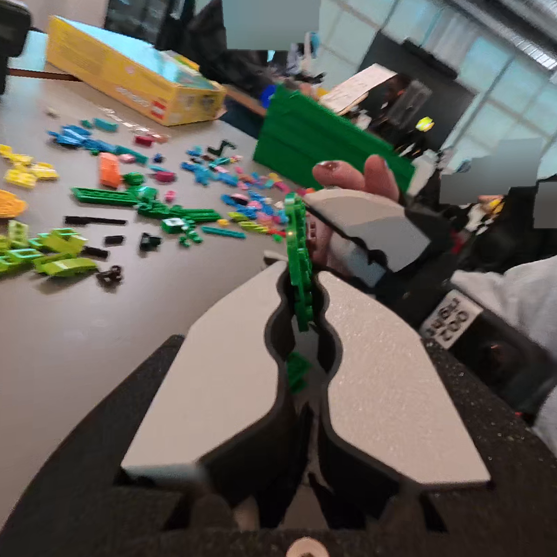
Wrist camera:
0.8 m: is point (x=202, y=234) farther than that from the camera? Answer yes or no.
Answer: No.
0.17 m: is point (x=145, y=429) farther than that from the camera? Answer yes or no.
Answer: No.
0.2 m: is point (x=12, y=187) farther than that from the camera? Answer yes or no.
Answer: Yes.
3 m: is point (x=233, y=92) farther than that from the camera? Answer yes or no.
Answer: No.
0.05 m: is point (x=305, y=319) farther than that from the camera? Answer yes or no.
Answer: Yes.
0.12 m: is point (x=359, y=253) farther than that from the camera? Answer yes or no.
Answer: Yes.
